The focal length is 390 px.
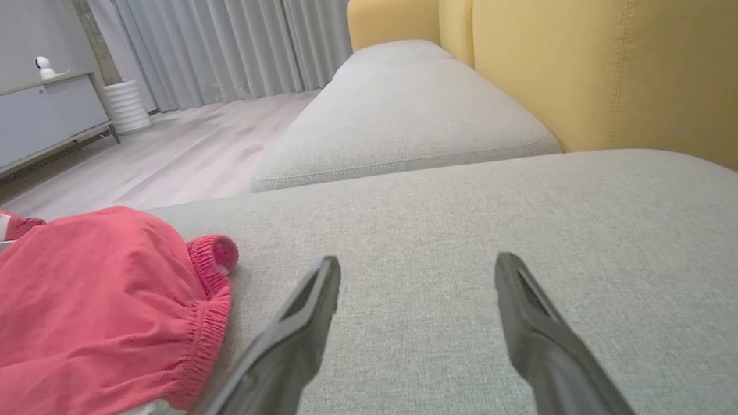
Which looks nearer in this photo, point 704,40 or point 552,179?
point 552,179

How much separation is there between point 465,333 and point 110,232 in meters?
0.23

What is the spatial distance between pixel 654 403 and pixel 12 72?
3.48 m

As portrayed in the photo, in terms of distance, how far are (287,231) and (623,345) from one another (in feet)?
0.91

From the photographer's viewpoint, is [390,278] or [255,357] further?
[390,278]

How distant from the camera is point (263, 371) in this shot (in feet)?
0.24

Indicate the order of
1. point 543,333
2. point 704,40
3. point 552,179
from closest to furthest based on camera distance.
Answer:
point 543,333
point 552,179
point 704,40

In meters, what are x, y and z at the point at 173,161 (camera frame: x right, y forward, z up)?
(-1.066, 2.253, 0.250)

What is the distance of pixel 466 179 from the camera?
41.0cm

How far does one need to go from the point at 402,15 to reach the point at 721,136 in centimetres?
245.8

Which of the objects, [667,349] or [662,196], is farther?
[662,196]

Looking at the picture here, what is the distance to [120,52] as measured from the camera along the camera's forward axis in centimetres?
361.6

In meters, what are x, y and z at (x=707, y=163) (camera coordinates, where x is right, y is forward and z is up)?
(0.386, 0.397, 0.052)

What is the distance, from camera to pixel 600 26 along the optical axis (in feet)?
1.72

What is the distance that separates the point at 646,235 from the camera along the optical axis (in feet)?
0.87

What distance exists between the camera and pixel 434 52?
183.6 centimetres

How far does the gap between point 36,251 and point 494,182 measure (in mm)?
381

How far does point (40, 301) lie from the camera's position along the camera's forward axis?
0.859ft

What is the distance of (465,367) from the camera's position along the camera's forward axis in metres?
0.20

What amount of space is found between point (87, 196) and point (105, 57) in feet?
5.79

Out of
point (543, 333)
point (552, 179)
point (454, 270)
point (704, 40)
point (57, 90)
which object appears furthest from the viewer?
point (57, 90)

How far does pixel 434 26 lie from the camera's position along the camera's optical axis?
8.655ft

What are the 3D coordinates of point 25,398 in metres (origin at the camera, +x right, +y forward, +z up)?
(-0.169, 0.193, -0.094)
